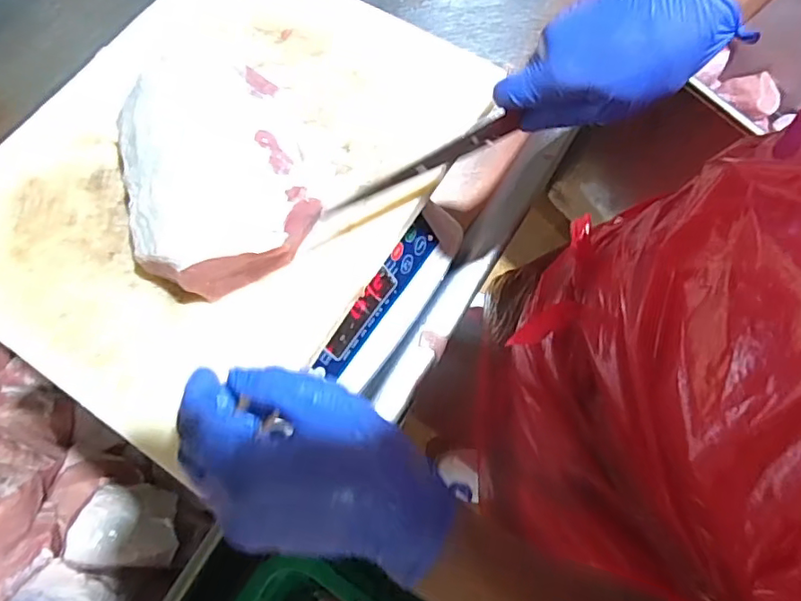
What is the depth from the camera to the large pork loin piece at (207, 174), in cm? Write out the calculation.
Opposite edges: (212, 51), (212, 301)
Actual span across the line of sight ~ 17.9 cm
Apparent span = 301 - 51 = 250 px
Focal length ~ 560 px
Depth = focal length * actual span / apparent span = 560 * 17.9 / 250 = 40.1 cm
